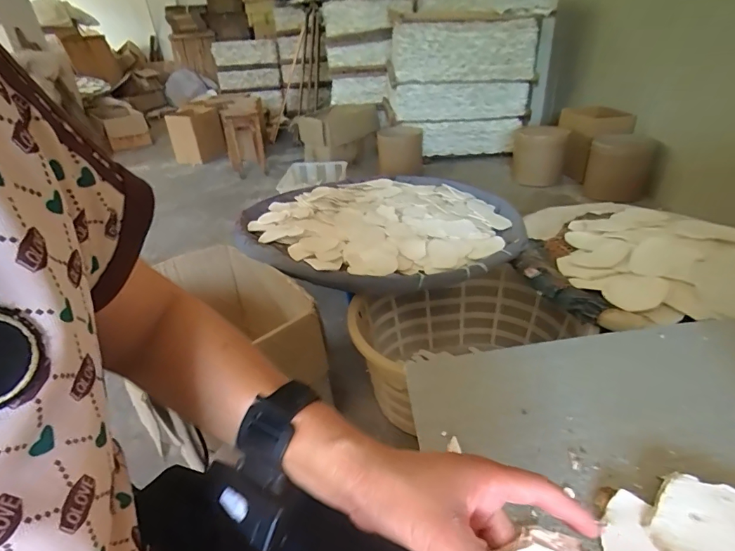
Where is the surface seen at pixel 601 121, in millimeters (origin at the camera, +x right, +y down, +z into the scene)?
(1254, -828, 2245)

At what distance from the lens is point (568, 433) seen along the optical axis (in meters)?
0.41

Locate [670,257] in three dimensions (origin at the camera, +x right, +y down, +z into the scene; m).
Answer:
(0.681, -0.040, 0.940)

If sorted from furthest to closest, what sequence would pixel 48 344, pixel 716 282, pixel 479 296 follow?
pixel 479 296 > pixel 716 282 > pixel 48 344

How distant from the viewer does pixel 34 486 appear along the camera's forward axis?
15.1 cm

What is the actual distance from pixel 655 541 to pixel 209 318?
0.37m

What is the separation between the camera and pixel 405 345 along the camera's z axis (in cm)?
126.6

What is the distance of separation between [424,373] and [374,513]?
0.880ft

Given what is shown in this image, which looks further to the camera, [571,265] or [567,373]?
[571,265]

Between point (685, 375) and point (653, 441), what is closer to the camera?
point (653, 441)

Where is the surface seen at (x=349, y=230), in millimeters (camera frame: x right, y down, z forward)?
(-58, -143, 1343)

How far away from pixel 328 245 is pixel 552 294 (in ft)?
1.99

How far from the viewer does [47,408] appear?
15.8 centimetres

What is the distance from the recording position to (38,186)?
172 mm

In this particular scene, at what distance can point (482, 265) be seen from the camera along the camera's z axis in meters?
1.08

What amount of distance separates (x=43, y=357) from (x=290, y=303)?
2.871 feet

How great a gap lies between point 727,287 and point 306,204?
122.3 centimetres

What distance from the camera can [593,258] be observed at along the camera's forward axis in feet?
3.57

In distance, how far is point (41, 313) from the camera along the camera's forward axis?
0.523ft

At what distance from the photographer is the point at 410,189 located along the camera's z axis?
1.63 m

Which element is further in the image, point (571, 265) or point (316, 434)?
point (571, 265)

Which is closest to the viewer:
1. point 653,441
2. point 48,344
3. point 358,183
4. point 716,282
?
point 48,344
